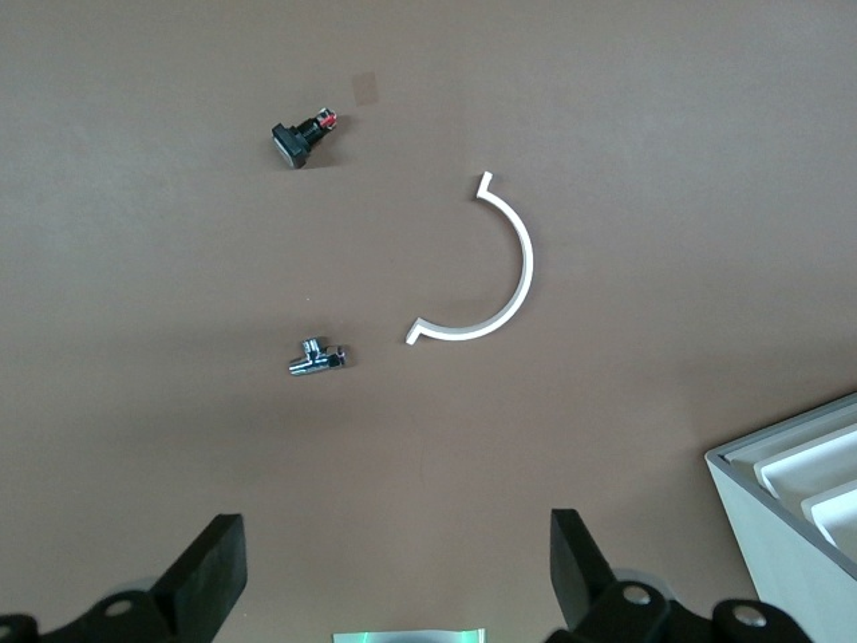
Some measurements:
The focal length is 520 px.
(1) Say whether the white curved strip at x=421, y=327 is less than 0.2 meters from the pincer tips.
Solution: nope
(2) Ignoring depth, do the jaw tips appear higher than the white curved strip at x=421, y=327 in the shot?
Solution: nope
